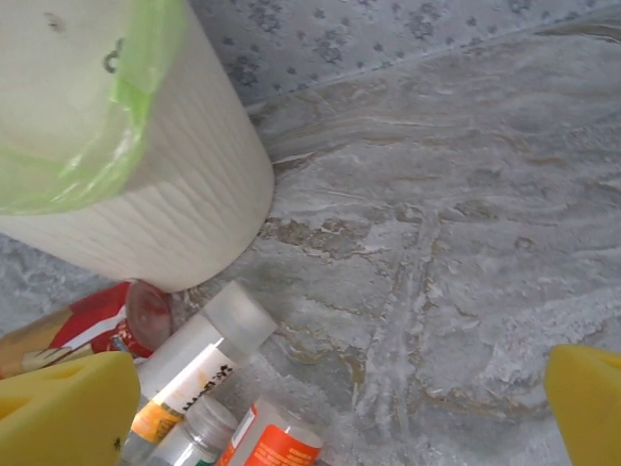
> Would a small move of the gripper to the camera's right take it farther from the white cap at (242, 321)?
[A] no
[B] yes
[B] yes
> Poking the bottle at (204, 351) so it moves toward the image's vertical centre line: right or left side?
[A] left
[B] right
[A] left
